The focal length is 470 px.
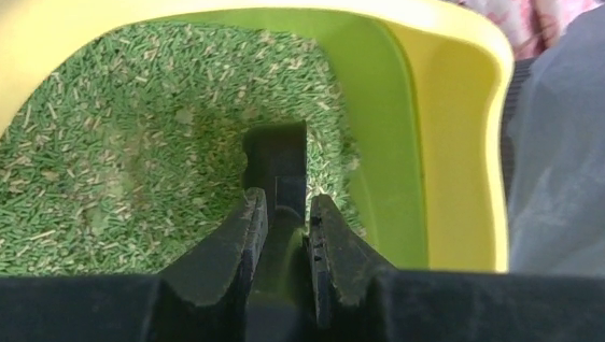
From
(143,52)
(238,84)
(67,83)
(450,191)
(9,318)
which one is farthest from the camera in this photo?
(238,84)

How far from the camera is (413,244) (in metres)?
0.30

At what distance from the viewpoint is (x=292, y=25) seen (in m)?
0.28

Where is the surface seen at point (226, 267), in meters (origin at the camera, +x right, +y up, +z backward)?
(-0.014, -0.017, -0.084)

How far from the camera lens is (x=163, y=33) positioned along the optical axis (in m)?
0.24

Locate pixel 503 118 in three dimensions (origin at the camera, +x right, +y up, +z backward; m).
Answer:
(0.133, 0.035, -0.308)

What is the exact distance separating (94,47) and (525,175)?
25.0cm

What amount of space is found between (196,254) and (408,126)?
205mm

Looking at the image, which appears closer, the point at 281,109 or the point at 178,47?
the point at 178,47

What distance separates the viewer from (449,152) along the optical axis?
0.25 metres

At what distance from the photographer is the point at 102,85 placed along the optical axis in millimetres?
230

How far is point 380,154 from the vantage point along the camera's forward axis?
29.8 centimetres

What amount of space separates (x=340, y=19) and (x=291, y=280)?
208mm

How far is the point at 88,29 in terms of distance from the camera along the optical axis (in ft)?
0.36

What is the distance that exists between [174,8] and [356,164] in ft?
0.68

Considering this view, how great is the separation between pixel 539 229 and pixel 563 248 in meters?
0.02

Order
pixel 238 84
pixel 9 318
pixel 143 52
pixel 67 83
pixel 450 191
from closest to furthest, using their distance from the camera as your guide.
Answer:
pixel 9 318
pixel 67 83
pixel 143 52
pixel 450 191
pixel 238 84

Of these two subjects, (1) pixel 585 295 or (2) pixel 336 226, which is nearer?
(1) pixel 585 295

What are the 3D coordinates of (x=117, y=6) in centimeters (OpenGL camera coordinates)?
(-4.7, 4.2, -11.5)

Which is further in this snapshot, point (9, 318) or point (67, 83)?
point (67, 83)

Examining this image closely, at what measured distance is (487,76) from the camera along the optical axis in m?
0.21

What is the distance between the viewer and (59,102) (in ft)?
0.71

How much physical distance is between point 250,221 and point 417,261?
21.5cm
